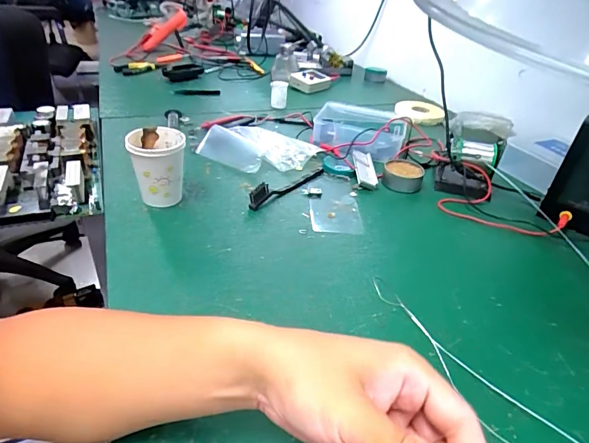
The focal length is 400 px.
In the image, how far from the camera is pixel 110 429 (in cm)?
27.0

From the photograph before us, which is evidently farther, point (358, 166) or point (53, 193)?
point (358, 166)

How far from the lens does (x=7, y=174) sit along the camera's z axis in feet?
1.759

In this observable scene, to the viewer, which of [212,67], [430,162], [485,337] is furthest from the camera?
[212,67]

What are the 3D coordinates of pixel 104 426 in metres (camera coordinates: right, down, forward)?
(-0.127, 0.137, 0.268)

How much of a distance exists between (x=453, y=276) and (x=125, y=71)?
92.2 cm

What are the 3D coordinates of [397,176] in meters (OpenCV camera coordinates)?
(0.165, -0.072, 0.641)

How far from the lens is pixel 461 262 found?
505 millimetres

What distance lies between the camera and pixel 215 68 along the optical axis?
3.608ft

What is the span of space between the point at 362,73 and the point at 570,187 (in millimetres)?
811

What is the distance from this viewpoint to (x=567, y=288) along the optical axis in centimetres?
48.5

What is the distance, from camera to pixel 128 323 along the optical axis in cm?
29.0

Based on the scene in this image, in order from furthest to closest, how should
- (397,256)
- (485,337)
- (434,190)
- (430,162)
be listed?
1. (430,162)
2. (434,190)
3. (397,256)
4. (485,337)

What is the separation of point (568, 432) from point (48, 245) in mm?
1718

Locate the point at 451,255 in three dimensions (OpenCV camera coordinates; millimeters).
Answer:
(201, 44, 513)

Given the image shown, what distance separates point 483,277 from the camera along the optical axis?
485mm

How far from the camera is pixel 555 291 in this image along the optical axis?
1.567ft

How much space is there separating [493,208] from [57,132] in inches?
27.99

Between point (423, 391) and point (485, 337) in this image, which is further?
point (485, 337)

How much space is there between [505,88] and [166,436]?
928mm

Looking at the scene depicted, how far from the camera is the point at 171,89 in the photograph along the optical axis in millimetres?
937

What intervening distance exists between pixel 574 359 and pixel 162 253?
449 mm

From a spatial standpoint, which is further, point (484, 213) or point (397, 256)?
point (484, 213)
